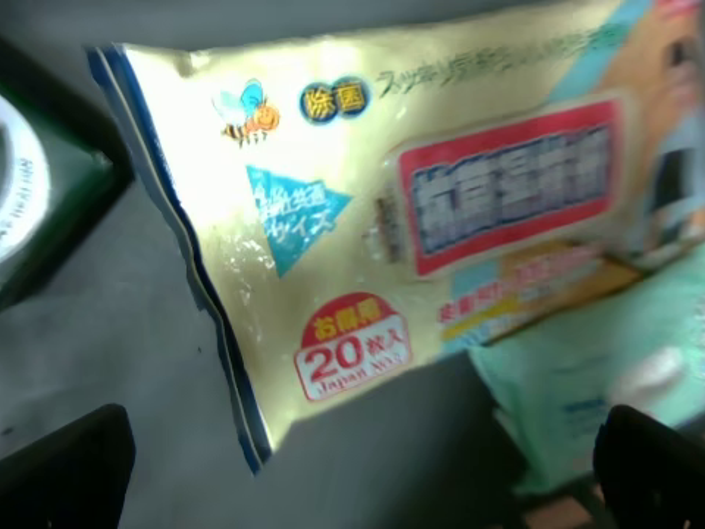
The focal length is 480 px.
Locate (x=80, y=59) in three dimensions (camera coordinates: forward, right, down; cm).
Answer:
(15.2, -8.6, -6.5)

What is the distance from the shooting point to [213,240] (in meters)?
0.145

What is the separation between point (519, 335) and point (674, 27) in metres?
0.129

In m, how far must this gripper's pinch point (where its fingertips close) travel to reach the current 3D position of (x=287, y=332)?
0.065

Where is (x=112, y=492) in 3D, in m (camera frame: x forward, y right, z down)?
(0.089, -0.044, 0.042)

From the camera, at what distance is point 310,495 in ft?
0.635

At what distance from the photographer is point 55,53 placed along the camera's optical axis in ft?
0.492

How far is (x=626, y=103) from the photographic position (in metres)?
0.173

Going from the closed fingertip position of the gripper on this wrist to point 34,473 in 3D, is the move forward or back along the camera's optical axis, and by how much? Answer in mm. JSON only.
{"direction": "back", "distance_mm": 27}

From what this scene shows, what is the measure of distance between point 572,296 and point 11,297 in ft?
0.642

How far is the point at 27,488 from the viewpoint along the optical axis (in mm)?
67

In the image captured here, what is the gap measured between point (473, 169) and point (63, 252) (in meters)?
0.140

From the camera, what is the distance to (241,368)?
6.07 inches

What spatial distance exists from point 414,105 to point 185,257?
0.309ft

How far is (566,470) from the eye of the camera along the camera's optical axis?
195 millimetres

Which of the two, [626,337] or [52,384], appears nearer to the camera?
[52,384]

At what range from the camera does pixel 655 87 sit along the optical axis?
17.6cm

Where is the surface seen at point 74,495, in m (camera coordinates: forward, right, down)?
(0.079, -0.046, 0.038)

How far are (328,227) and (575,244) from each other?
0.098 meters

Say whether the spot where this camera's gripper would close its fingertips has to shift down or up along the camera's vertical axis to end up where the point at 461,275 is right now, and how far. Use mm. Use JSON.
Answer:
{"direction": "up", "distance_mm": 30}

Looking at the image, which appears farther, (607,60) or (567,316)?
(567,316)

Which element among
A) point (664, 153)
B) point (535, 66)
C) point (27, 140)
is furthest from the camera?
point (664, 153)

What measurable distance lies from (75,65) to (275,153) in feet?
0.237

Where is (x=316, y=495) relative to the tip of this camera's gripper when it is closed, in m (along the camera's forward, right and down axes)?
(0.099, -0.016, 0.061)

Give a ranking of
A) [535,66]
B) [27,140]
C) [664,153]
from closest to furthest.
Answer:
[27,140] < [535,66] < [664,153]

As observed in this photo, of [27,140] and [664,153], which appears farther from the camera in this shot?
[664,153]

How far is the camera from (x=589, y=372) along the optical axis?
19.0 cm
